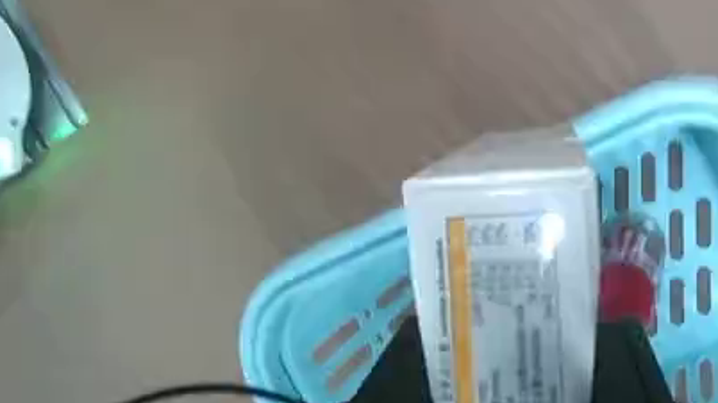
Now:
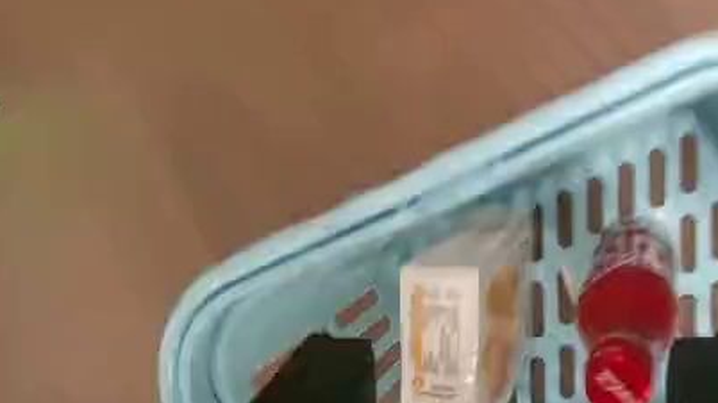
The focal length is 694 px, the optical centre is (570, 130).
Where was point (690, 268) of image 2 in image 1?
[678, 255]
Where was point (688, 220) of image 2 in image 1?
[676, 214]
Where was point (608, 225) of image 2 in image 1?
[605, 219]
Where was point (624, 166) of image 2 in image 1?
[618, 170]
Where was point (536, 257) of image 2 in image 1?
hidden
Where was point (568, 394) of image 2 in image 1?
hidden
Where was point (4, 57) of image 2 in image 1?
[86, 78]
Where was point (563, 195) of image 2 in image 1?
hidden
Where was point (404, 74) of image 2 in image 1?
[427, 90]
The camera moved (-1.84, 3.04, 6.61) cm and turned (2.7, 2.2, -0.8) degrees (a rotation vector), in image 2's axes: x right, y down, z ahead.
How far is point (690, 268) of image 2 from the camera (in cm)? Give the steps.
Same point in image 1: (678, 255)
Lens distortion: small
Without the rotation = (678, 255) rotated by (-2.7, -2.2, 0.8) degrees = (650, 290)
Disparity in x = 650 - 690 = -40 px
Pixels from centre = 650 - 570 = 80 px
Depth = (focal length · move right - pixels from centre · move ahead) / disparity = (694 · (-1.84) - 80 · 6.61) / (-40) = (-1276.96 - 528.8) / (-40) = -1805.76 / (-40) = 45.1 cm
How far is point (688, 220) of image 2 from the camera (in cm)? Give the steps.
Same point in image 1: (676, 214)
Lens distortion: small
Without the rotation = (676, 214) rotated by (-2.7, -2.2, 0.8) degrees = (648, 248)
Disparity in x = 648 - 688 = -40 px
Pixels from centre = 648 - 570 = 78 px
Depth = (focal length · move right - pixels from centre · move ahead) / disparity = (694 · (-1.84) - 78 · 6.61) / (-40) = (-1276.96 - 515.58) / (-40) = -1792.54 / (-40) = 44.8 cm
